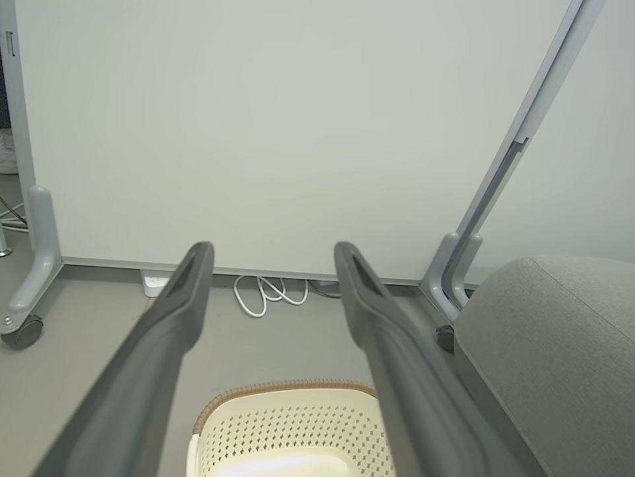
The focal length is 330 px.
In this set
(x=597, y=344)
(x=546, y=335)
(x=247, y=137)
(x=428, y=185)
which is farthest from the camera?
(x=428, y=185)

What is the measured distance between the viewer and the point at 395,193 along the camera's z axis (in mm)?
756

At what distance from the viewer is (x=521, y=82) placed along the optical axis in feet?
2.254

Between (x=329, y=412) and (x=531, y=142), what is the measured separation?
2.384 ft

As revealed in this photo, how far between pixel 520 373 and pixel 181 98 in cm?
72.9

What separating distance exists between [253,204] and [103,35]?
388 millimetres

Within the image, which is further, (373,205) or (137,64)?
(373,205)

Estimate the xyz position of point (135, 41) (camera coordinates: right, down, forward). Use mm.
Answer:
(-291, -317, 475)

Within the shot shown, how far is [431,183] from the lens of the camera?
2.515 feet

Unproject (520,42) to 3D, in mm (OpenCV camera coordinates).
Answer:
(392, -380, 640)

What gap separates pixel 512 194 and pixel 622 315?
0.434 meters

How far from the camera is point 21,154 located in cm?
51.2

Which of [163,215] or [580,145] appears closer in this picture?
[163,215]

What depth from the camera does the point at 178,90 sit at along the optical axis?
20.85 inches

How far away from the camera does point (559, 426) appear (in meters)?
0.480

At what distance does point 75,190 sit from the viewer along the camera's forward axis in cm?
57.2

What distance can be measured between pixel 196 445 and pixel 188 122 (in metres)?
0.500

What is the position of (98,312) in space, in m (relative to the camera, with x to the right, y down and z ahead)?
(-0.463, 0.157, 0.638)

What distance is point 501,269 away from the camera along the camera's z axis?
0.657 meters

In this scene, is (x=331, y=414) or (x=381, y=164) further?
(x=381, y=164)

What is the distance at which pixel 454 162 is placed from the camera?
2.466ft

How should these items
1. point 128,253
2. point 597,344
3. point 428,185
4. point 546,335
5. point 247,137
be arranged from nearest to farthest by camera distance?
point 597,344 → point 546,335 → point 247,137 → point 128,253 → point 428,185

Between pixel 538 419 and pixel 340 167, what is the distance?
536 mm
